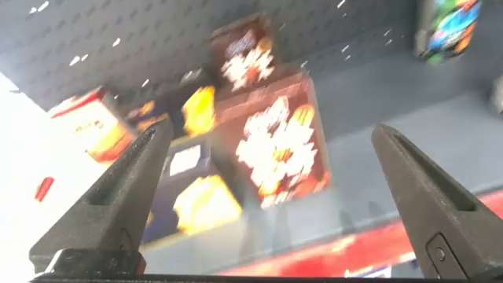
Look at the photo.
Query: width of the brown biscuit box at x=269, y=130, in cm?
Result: Approximately 9.1 cm.
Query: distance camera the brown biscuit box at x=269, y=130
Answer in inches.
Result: Approximately 9.5 in.
